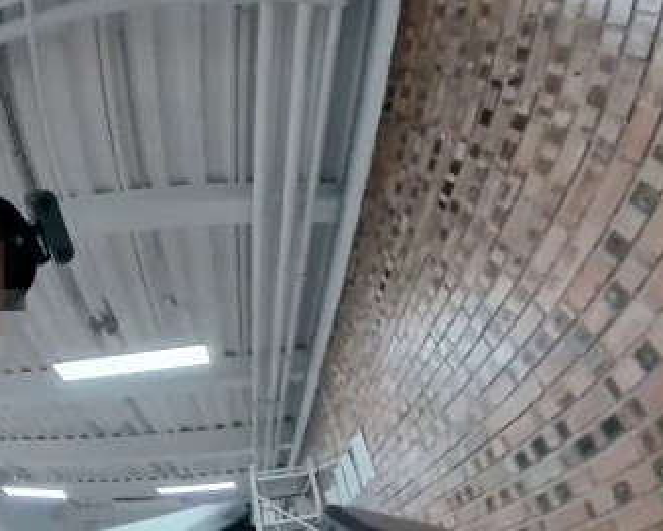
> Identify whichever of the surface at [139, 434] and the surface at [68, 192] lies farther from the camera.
surface at [139, 434]
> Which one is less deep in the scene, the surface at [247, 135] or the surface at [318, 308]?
surface at [247, 135]
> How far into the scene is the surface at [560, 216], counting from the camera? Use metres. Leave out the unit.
0.63
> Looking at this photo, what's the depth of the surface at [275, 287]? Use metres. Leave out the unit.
2.04
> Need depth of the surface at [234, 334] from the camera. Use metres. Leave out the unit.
2.61
